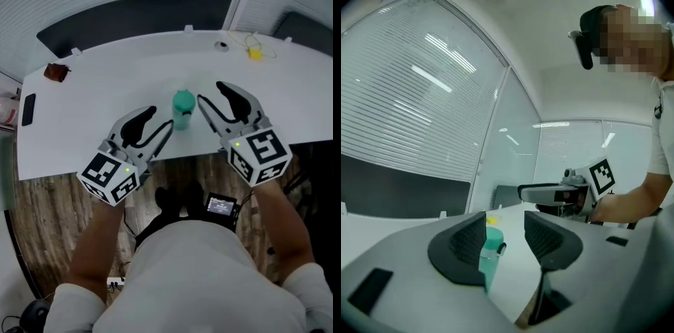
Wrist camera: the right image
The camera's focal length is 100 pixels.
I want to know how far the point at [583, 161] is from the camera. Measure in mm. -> 1355 mm
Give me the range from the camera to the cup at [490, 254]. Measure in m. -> 0.150 m
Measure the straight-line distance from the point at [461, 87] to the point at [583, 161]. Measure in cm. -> 181.0 cm
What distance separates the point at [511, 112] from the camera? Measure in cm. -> 100.0 cm
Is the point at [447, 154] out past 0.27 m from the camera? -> Yes
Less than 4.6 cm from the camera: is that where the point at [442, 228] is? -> No
